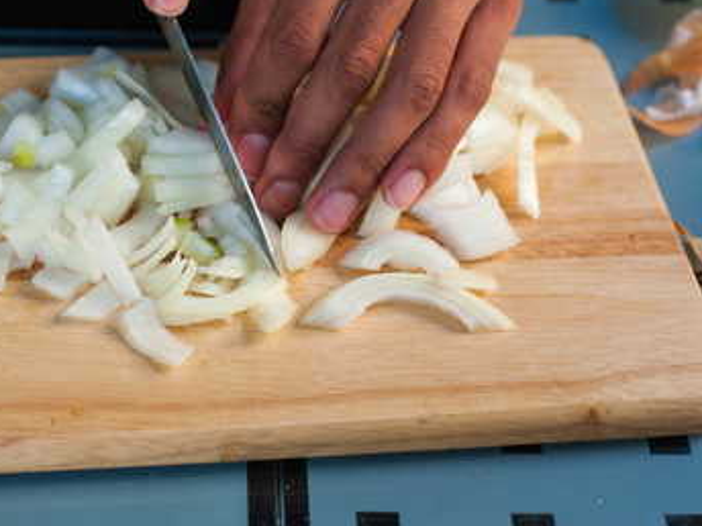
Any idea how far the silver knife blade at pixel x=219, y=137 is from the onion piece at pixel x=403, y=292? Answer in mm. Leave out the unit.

80

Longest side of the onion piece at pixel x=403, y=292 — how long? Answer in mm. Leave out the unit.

65

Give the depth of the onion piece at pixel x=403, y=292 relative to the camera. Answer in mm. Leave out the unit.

499

